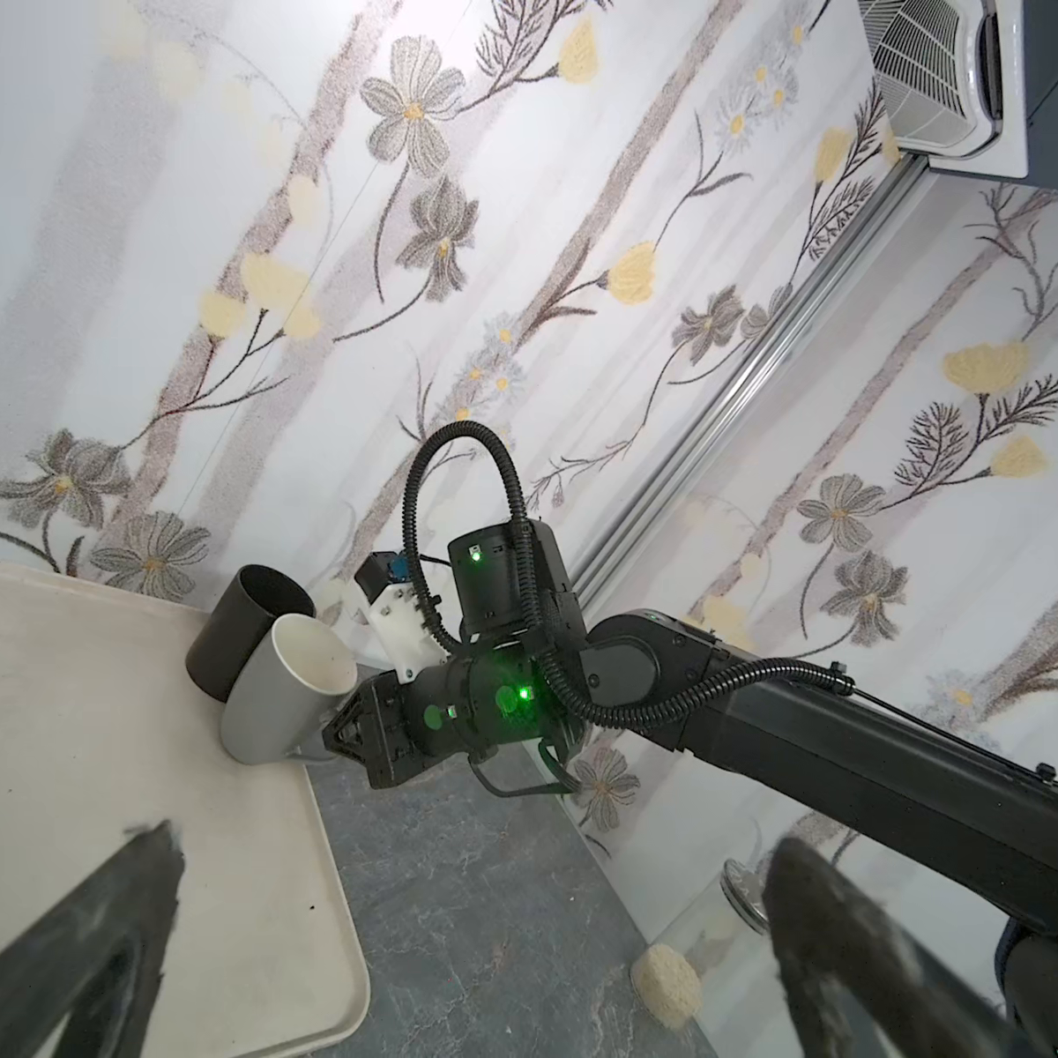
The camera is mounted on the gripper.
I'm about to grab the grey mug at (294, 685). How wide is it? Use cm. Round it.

8 centimeters

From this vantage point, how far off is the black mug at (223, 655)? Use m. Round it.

0.52 meters

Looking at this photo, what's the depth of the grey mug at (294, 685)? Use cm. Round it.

45 centimeters

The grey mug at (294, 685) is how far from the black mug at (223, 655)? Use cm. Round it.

11 centimeters

